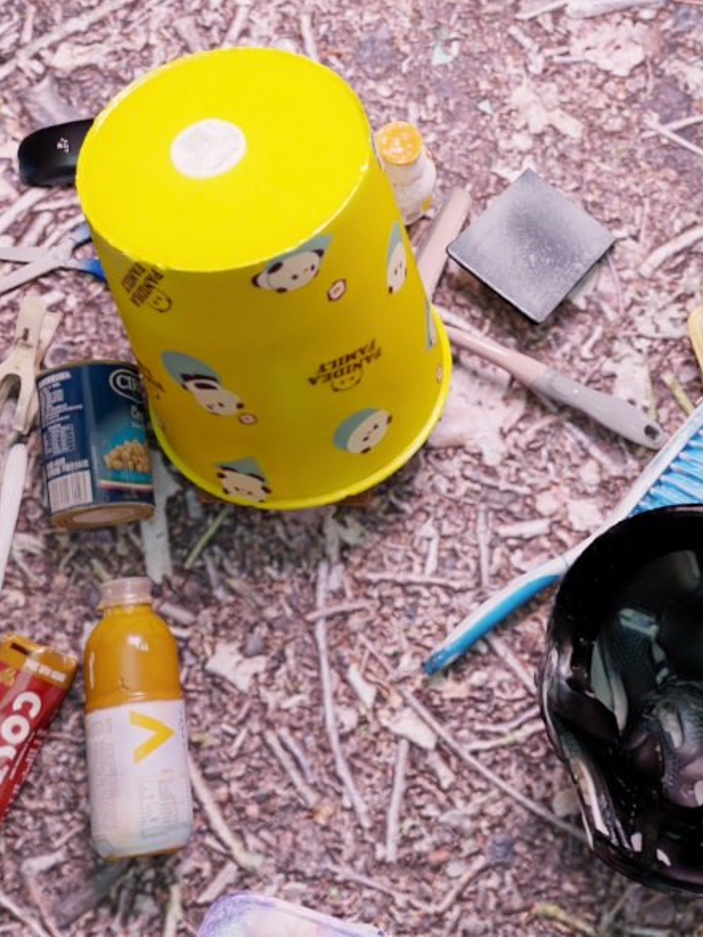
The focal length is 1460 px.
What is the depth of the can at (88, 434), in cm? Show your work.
Opposite edges: (89, 360), (102, 526)
Real size: about 12.2 cm
Apparent size = sqrt((102 - 89)^2 + (526 - 360)^2) = 167 px
Distance = focal length * real size / apparent size = 1460 * 12.2 / 167 = 106.7 cm
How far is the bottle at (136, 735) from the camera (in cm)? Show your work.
Opposite edges: (129, 578), (143, 854)
Real size: about 19.3 cm
Apparent size = sqrt((143 - 129)^2 + (854 - 578)^2) = 276 px
Distance = focal length * real size / apparent size = 1460 * 19.3 / 276 = 102.1 cm
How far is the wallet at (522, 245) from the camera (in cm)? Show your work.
Opposite edges: (489, 202), (584, 281)
Real size: about 9.9 cm
Apparent size = sqrt((584 - 489)^2 + (281 - 202)^2) = 124 px
Distance = focal length * real size / apparent size = 1460 * 9.9 / 124 = 116.6 cm
